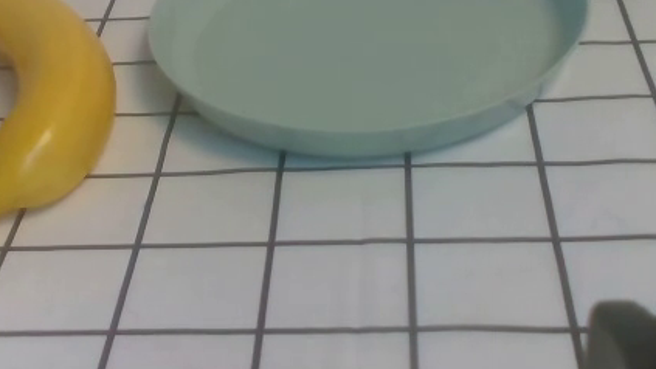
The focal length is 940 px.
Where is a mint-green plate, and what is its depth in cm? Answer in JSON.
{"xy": [397, 28], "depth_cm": 46.4}
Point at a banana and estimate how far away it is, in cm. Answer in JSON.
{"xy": [45, 148], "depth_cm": 37.0}
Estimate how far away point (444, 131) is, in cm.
37.6
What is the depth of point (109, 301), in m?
0.341
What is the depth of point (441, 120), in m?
0.370
